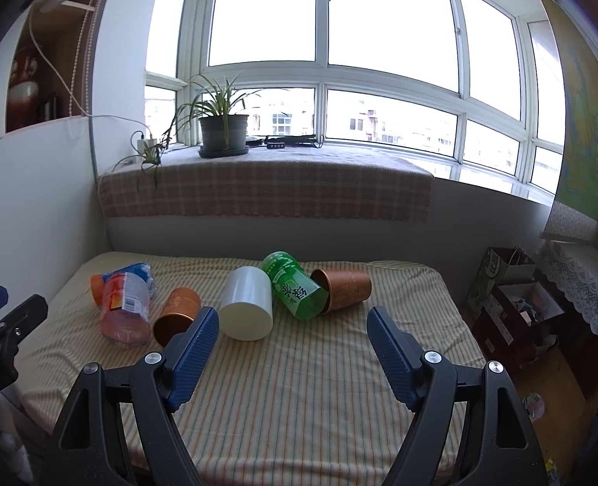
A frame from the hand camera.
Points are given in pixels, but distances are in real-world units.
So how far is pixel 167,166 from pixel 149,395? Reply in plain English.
Straight line: 579 millimeters.

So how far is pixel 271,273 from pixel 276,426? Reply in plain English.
Straight line: 227 millimeters.

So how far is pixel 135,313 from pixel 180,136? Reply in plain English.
Straight line: 1140 millimeters.

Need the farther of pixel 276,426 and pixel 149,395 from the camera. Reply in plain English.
Pixel 276,426, by depth.

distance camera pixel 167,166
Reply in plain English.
501 millimeters or so.

